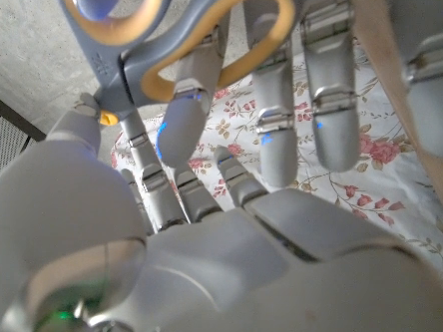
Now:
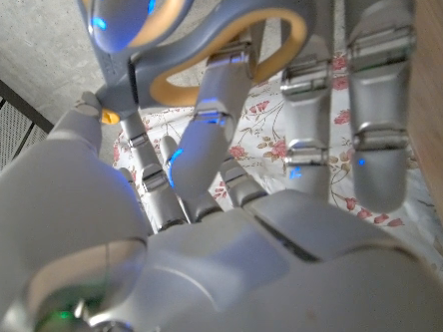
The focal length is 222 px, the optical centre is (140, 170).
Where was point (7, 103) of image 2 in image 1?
[2, 118]
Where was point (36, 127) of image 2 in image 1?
[32, 140]
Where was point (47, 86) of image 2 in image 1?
[41, 99]
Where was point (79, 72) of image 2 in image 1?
[73, 82]
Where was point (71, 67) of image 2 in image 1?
[64, 78]
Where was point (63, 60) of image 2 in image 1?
[56, 72]
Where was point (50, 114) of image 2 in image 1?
[45, 126]
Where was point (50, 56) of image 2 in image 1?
[43, 69]
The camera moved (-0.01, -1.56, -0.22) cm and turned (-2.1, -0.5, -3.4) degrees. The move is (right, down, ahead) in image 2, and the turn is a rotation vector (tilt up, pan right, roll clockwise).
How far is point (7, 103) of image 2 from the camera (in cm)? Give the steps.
In image 1: (2, 118)
Lens distortion: small, but non-square pixels can throw off triangulation
Depth by eye ≈ 132.5 cm
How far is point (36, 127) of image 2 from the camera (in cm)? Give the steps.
In image 1: (32, 140)
Lens distortion: small
Corrected for the turn = (32, 140) rotated by (2.1, 0.5, 3.4) degrees = (36, 125)
Shift in y = 125 - 127 = -2 px, too small to triangulate
Depth by eye ≈ 145.9 cm
